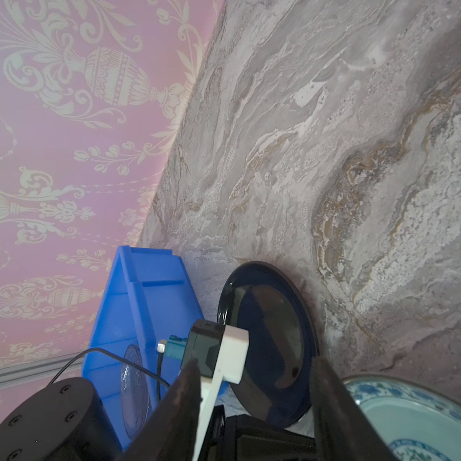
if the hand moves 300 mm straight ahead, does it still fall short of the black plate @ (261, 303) No
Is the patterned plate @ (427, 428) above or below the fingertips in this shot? Below
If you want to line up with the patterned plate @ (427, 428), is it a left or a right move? Right
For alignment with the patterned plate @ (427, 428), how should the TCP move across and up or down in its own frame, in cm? 10.6 cm right, 8.5 cm down
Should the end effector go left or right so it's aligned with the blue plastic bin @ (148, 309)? Left
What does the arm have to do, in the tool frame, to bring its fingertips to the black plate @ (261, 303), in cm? 0.8 cm right, 11.0 cm down, 15.7 cm forward
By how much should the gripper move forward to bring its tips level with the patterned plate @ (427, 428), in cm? Approx. 2.8 cm
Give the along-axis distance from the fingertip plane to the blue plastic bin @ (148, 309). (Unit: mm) Approx. 190 mm
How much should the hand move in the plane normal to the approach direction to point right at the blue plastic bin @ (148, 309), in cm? 13.6 cm left, 15.1 cm down
